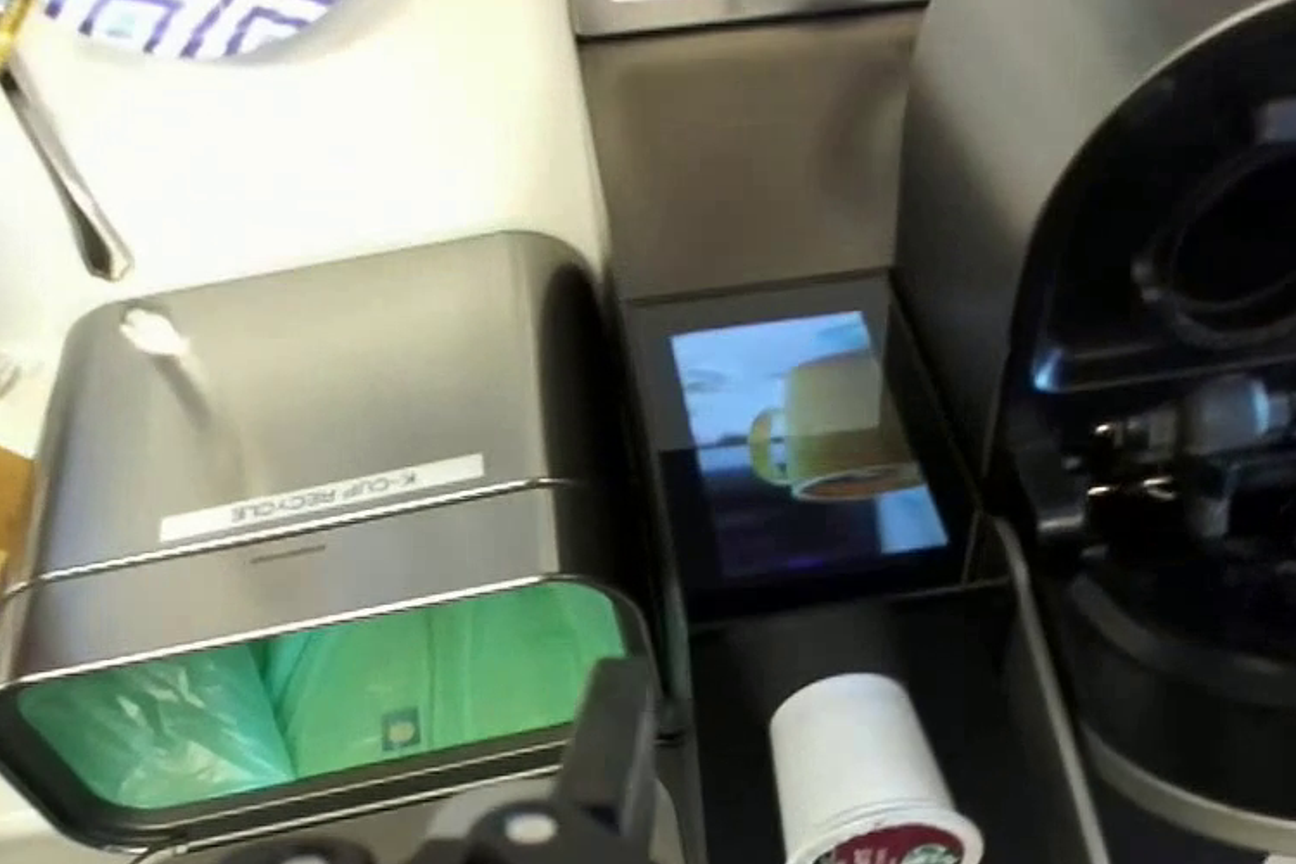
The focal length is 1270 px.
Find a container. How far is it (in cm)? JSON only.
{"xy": [863, 764], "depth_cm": 29.7}
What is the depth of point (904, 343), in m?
0.357
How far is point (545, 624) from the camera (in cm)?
55.8
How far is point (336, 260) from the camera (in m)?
0.569
